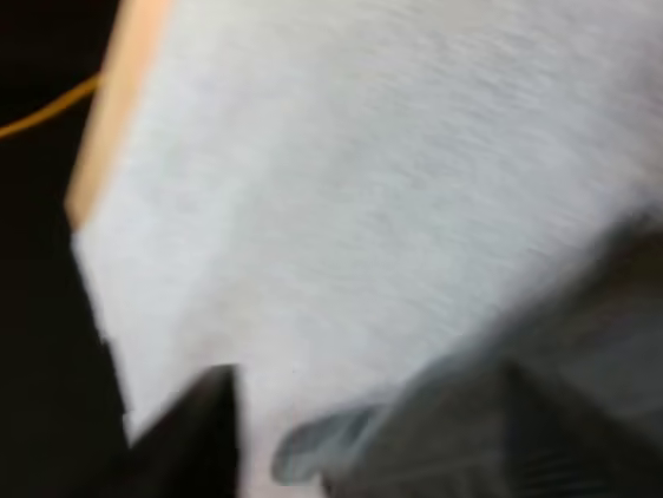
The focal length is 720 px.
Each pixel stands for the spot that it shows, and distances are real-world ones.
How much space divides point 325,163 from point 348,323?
3.15 inches

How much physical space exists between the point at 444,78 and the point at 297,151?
12.0 cm

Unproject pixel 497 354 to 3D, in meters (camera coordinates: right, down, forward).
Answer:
(0.061, 0.039, 0.263)

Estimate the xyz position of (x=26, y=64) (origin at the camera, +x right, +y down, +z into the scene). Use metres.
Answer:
(-0.462, -0.280, 1.104)

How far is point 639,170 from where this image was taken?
208mm

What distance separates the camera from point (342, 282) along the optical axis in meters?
0.354

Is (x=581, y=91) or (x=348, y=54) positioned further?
(x=348, y=54)

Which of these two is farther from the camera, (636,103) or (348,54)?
(348,54)

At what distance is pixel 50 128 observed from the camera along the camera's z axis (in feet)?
3.494

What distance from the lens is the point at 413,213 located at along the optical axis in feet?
0.982

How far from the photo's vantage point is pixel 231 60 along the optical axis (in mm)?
430

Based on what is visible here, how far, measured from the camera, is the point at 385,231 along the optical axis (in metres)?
0.317

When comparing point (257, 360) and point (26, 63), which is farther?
point (26, 63)

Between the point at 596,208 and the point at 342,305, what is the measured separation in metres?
0.159

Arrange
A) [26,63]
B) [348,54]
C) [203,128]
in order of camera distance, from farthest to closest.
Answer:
[26,63]
[203,128]
[348,54]

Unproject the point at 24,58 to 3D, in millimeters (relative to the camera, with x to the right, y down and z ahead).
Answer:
(-466, -289, 1105)

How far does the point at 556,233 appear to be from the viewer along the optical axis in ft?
0.777

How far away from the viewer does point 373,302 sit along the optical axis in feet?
1.091

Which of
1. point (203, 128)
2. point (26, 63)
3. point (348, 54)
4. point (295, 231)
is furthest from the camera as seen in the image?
point (26, 63)

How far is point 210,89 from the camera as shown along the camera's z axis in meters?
0.460

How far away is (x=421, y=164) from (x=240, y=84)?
0.566ft

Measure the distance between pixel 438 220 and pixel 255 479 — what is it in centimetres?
25.7

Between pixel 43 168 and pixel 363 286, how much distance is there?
0.835 meters
